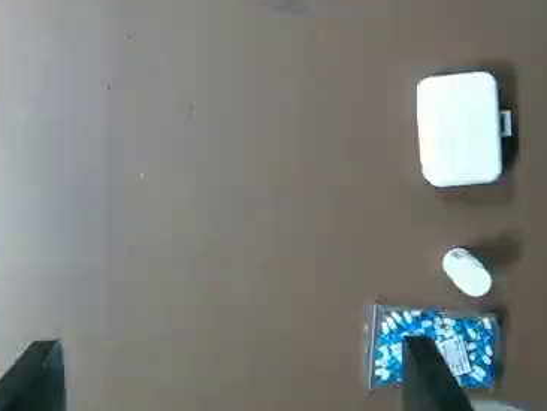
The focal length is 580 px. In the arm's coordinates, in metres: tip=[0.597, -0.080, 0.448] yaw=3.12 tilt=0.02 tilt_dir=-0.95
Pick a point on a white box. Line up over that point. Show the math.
White box: at (461, 130)
Spot straight below the gripper: (267, 150)
Offset right in the picture: about 0.185 m
Offset up in the picture: about 0.022 m
Picture right, in the arm's axes = (cos(yaw), sin(yaw)) = (cos(3.12), sin(3.12)) = (-1.000, 0.022)
Picture up, in the arm's axes = (-sin(yaw), cos(yaw)) = (-0.022, -1.000)
Move = offset right * picture right + offset up * picture up = 0.185 * (-1.000, 0.022) + 0.022 * (-0.022, -1.000) = (-0.185, -0.018) m
Target = tip + move = (0.597, -0.080) + (-0.185, -0.018) = (0.412, -0.098) m
Length of the move = sqrt((-0.185)^2 + (-0.018)^2) = 0.186 m
Lined up before the move (within 0.02 m)? 0.186 >= 0.02, so no
